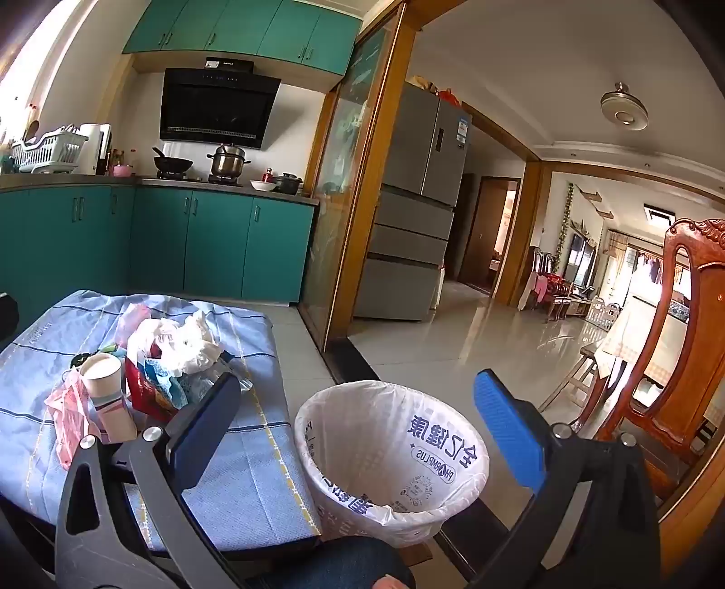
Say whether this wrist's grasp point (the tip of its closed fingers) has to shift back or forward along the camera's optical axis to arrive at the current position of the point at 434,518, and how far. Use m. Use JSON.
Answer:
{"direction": "forward", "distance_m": 0.091}

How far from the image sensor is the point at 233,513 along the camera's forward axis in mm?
175

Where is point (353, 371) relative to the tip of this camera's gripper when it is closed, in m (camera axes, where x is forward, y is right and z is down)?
(1.239, -0.030, 0.355)

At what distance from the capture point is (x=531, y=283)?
3.555m

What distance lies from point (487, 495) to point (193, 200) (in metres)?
2.142

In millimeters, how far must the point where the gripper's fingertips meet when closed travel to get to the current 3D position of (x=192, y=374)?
254

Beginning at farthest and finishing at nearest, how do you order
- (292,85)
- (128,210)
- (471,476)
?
(292,85), (128,210), (471,476)

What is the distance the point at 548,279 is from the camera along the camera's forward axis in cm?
339.3

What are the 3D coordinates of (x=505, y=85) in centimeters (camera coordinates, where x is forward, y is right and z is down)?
(200.8, 152.5, -218.5)

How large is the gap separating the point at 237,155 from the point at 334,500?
2.060 m

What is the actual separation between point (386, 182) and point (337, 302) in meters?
0.919

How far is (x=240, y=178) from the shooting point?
6.434 ft

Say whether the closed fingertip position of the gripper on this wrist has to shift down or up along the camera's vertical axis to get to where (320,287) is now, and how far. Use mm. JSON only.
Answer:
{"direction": "up", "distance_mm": 77}

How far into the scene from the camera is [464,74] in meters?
2.065

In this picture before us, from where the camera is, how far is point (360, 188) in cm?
126.6

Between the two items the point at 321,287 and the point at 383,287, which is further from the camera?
the point at 383,287

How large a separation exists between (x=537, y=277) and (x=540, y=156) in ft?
6.315

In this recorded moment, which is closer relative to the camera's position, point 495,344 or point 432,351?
point 432,351

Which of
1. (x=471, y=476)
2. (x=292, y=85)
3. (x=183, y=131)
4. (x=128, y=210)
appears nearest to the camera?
(x=471, y=476)

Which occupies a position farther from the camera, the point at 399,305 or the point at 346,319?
the point at 399,305

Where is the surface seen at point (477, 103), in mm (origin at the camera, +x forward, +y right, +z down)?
(2574, 1425, -2301)

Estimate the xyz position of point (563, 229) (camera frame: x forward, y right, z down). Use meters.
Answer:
(3.870, 3.600, -1.128)

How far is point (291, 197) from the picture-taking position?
1.736 meters

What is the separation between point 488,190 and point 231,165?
4345 millimetres

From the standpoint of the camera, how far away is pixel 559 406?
1335 millimetres

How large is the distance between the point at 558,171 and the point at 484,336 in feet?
10.054

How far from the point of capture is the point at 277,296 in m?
1.923
